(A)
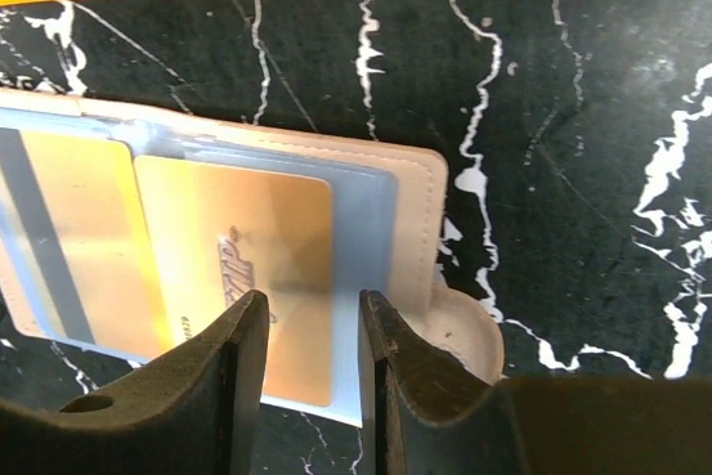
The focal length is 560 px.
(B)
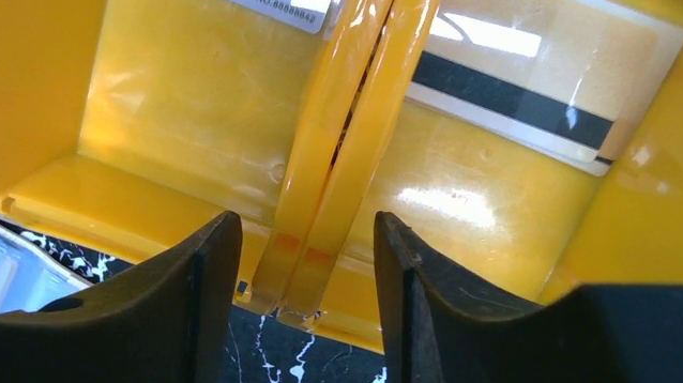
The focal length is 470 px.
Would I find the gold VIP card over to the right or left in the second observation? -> Right
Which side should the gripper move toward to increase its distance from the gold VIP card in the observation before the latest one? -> Right
